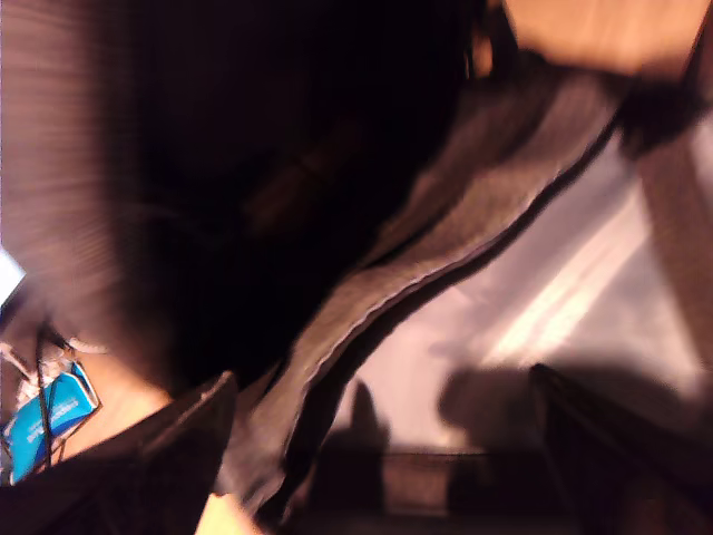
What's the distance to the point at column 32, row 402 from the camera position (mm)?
About 582 mm.
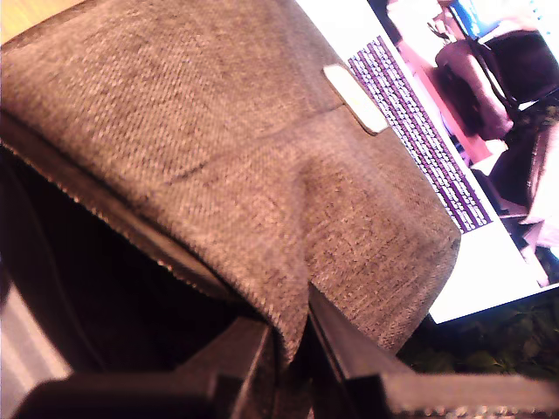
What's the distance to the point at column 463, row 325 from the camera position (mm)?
About 563 mm.
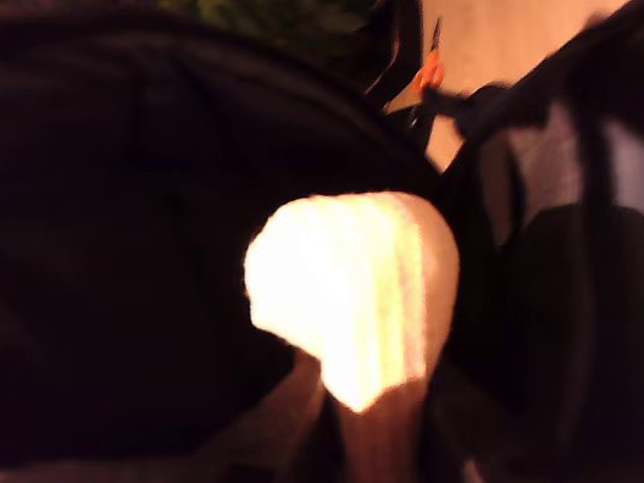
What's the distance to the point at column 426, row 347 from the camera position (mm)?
About 109 mm.
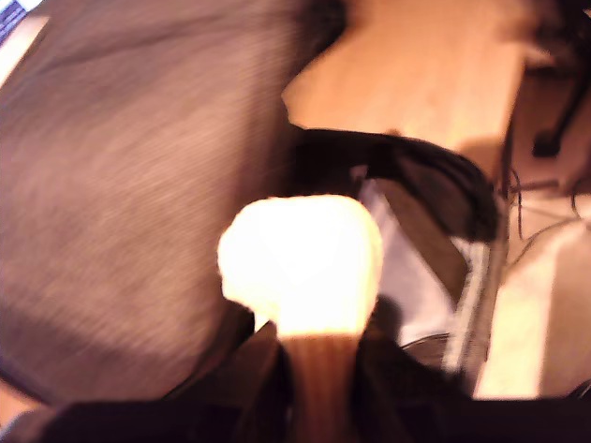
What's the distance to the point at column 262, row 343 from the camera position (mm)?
About 104 mm.
